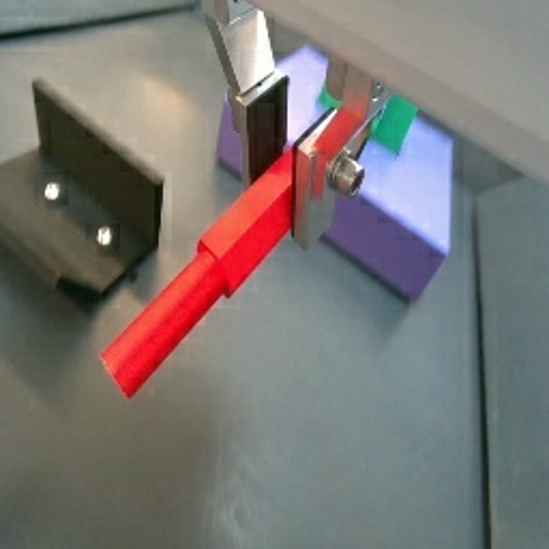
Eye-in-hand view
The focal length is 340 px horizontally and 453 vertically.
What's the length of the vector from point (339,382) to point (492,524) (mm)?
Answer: Roughly 114 mm in a straight line.
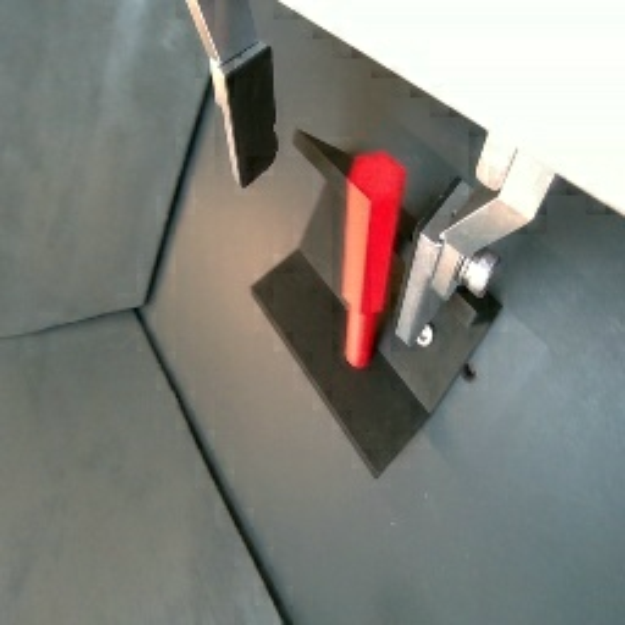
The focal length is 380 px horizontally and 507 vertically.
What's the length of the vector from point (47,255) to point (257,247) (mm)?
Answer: Roughly 239 mm in a straight line.
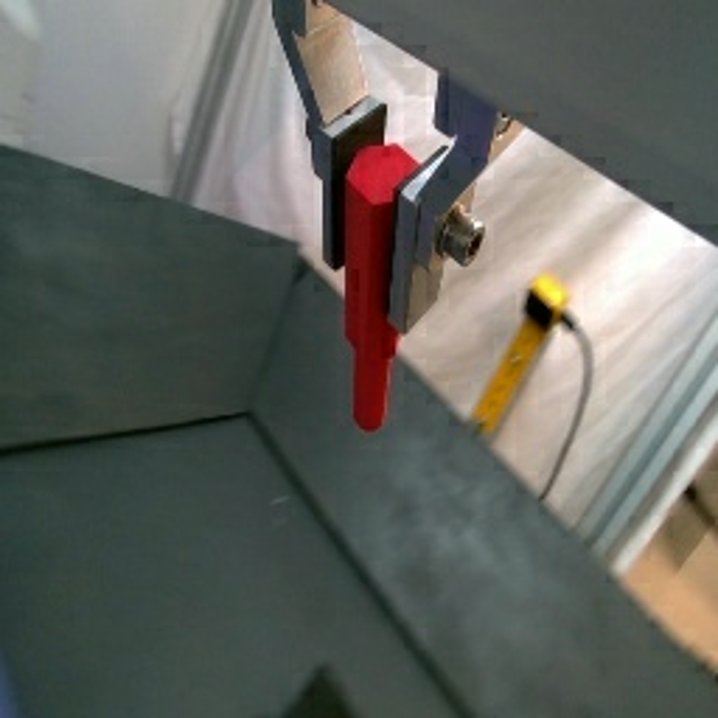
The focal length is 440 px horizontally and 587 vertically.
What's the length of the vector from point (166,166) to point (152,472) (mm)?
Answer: Roughly 707 mm in a straight line.
